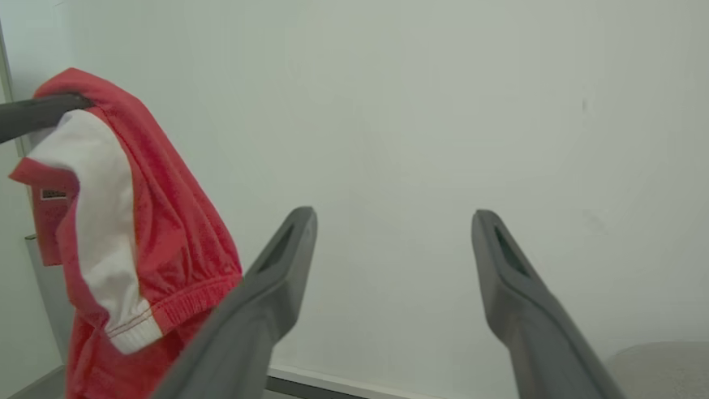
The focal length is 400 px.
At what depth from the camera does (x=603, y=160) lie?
504 millimetres

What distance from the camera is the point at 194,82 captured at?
775mm

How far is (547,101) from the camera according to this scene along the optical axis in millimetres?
518

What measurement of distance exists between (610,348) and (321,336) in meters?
0.522

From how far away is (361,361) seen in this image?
0.782 metres

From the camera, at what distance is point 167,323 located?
0.722ft

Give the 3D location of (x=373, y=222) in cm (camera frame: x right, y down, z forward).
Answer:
(3.1, 4.0, 68.6)

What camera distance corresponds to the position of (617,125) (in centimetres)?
48.7

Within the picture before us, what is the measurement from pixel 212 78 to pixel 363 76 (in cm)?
30.4

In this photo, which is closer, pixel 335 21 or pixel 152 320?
pixel 152 320

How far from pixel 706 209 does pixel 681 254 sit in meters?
0.069

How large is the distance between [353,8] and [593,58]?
0.355 meters

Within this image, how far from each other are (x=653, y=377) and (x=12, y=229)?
1.075 m

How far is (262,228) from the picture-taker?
79.4 cm

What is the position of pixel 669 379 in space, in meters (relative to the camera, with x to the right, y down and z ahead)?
(0.308, 0.178, 0.349)

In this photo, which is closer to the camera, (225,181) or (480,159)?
(480,159)

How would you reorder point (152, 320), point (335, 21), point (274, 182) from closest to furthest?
point (152, 320)
point (335, 21)
point (274, 182)

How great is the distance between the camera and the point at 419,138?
2.007ft

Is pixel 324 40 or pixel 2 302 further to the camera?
pixel 2 302

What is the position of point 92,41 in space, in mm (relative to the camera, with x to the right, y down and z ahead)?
(-547, -330, 864)

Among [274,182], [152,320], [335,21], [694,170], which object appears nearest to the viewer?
[152,320]

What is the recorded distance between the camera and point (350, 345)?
78.3 centimetres

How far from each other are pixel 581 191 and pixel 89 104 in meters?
0.554
